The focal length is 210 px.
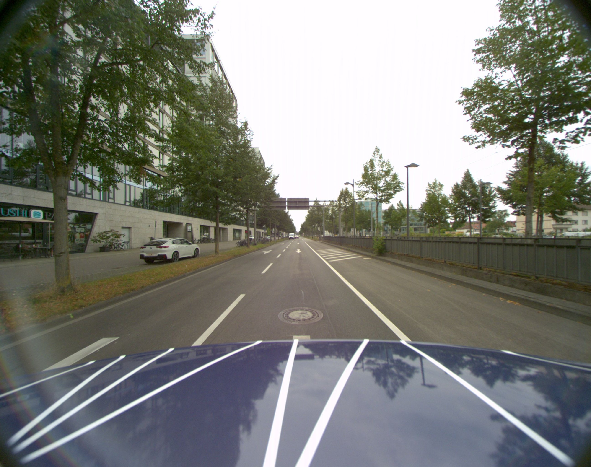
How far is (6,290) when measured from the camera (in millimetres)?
7192

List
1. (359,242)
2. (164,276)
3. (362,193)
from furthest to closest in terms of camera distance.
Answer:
1. (359,242)
2. (362,193)
3. (164,276)

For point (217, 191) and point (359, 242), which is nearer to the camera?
point (217, 191)

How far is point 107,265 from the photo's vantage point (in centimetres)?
1271

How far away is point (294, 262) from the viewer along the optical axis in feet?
39.4

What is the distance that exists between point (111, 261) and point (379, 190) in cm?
1914

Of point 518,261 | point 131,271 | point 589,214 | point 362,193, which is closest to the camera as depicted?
point 518,261

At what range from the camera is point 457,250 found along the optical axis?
6843mm

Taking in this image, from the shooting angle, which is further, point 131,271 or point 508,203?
point 508,203

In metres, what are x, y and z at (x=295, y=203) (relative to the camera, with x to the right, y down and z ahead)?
(-0.19, -4.67, 29.65)

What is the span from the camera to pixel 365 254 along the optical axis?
14.5m

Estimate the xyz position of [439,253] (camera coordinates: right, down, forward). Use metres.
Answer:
(5.33, 0.67, 7.75)

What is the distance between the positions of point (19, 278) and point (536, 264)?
1765cm

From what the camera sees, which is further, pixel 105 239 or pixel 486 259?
pixel 105 239

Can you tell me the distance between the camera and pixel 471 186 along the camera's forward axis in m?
33.4

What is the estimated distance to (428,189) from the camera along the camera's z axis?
25.4 metres

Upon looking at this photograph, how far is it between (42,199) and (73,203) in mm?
2078

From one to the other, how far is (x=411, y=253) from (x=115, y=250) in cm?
2520

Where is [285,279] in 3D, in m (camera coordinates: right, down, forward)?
(-0.41, 1.65, 7.82)

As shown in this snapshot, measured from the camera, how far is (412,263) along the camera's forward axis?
930 cm

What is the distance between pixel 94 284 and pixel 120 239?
18.7 metres

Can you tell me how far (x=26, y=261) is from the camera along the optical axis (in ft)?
44.2

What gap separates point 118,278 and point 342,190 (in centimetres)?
2244
